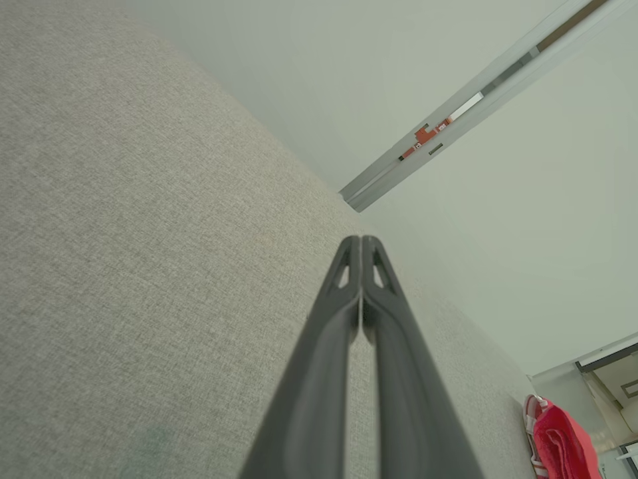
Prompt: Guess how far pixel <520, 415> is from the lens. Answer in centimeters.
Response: 48.8

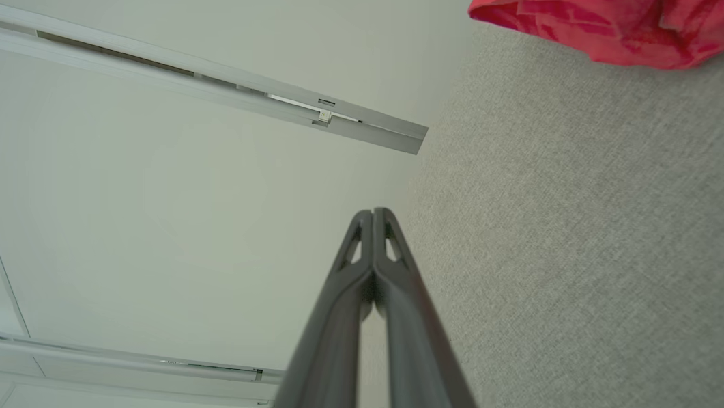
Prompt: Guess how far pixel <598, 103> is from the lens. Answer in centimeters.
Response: 17.6

